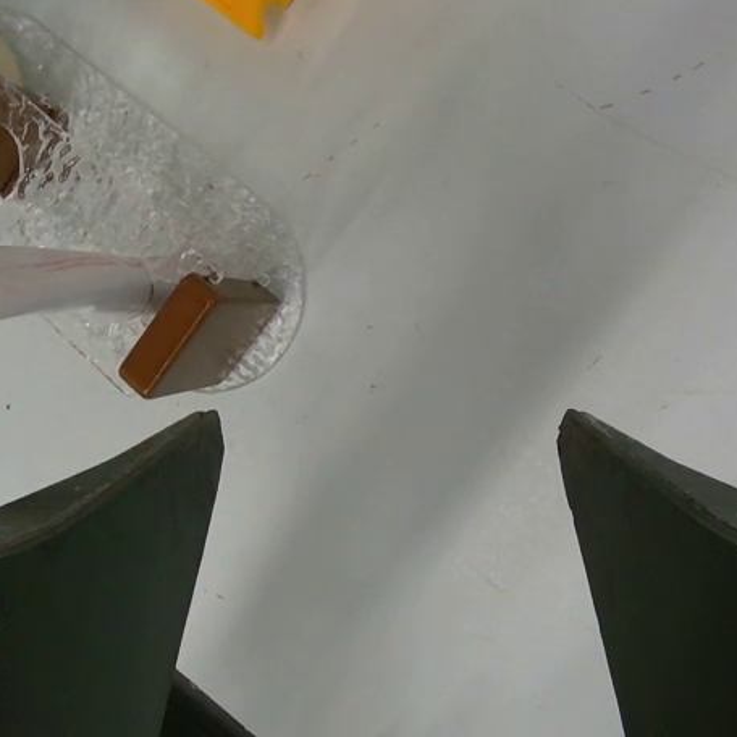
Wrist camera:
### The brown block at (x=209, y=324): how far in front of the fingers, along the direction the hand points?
about 4.1 inches

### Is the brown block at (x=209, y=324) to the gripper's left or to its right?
left

